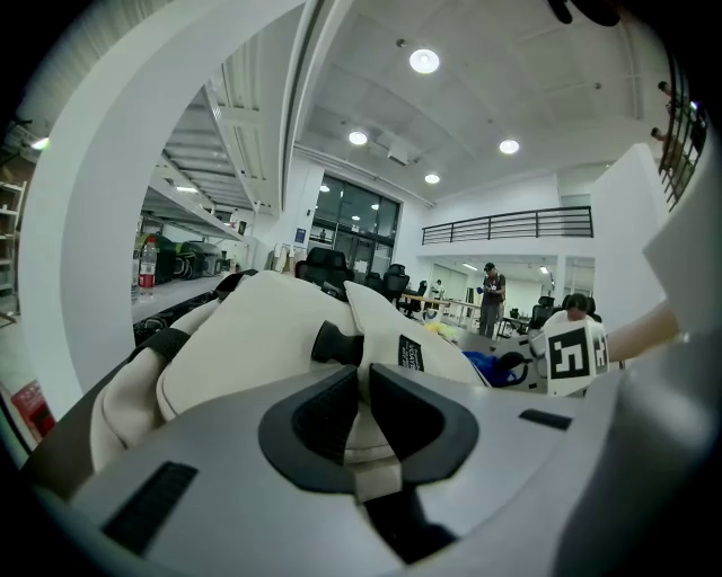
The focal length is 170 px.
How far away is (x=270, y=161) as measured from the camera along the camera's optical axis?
2017 millimetres

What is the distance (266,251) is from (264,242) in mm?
289

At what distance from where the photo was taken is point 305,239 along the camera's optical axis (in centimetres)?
519.7

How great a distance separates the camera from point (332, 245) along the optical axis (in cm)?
584.3

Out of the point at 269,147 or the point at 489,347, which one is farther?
the point at 269,147

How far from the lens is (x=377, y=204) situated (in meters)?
6.396

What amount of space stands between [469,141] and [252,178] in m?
6.005

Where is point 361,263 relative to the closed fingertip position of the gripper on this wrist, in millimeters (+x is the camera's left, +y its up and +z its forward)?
(-1, 781, 6256)

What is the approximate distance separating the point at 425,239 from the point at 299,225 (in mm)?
5012

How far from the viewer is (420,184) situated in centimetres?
612.2

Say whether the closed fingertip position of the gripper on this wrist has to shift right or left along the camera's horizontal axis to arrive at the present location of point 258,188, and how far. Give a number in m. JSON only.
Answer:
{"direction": "left", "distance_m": 2.387}

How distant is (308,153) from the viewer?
462.6 centimetres

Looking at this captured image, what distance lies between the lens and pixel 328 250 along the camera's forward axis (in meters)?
1.466

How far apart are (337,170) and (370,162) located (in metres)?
1.237

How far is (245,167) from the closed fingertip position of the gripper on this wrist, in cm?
386.4

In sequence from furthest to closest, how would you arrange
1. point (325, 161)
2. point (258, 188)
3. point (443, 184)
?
point (443, 184), point (325, 161), point (258, 188)

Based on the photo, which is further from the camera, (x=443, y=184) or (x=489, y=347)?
(x=443, y=184)

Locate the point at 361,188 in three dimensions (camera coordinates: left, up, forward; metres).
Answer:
(-0.010, 3.624, 6.079)

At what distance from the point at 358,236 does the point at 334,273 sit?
503.6 cm

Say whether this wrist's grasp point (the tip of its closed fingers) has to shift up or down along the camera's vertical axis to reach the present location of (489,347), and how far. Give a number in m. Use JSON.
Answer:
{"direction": "down", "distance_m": 0.218}

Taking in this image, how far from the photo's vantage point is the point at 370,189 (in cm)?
607.8

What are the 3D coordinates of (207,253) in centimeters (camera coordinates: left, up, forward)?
(122.0, 23.2, 106.2)

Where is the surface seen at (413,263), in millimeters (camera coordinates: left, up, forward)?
(-2165, 801, 6861)

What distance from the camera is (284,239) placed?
496.4 cm

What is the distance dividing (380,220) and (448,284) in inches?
162.56

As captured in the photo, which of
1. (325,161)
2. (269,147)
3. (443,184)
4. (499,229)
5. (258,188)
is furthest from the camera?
(443,184)
